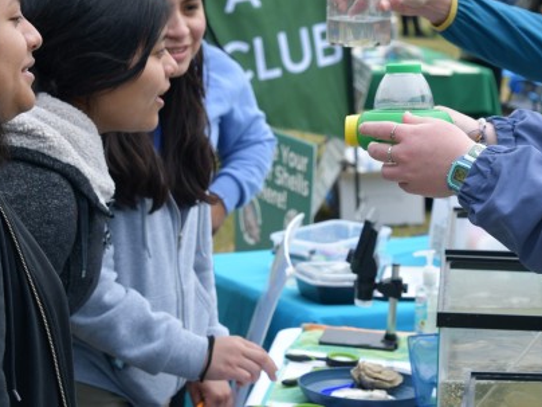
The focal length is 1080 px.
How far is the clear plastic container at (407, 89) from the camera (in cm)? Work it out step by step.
Opposite edges: (374, 100), (433, 100)
Physical size ≈ 11.7 cm
Size in the image = 433 - 374 = 59 px
Depth = focal length × physical size / size in the image = 1080 × 11.7 / 59 = 214.2 cm
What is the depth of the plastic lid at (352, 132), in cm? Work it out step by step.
Opposite edges: (351, 114), (351, 146)
Physical size ≈ 5.6 cm
Size in the image = 146 - 114 = 32 px
Depth = focal length × physical size / size in the image = 1080 × 5.6 / 32 = 189.0 cm
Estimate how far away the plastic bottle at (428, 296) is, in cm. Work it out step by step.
Opposite edges: (427, 249), (426, 333)
Physical size ≈ 24.7 cm
Size in the image = √((427 - 426)² + (333 - 249)²) = 84 px
Depth = focal length × physical size / size in the image = 1080 × 24.7 / 84 = 317.6 cm
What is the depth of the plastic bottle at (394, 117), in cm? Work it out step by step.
Opposite edges: (343, 140), (448, 113)
Physical size ≈ 18.4 cm
Size in the image = √((448 - 343)² + (140 - 113)²) = 108 px
Depth = focal length × physical size / size in the image = 1080 × 18.4 / 108 = 184.0 cm
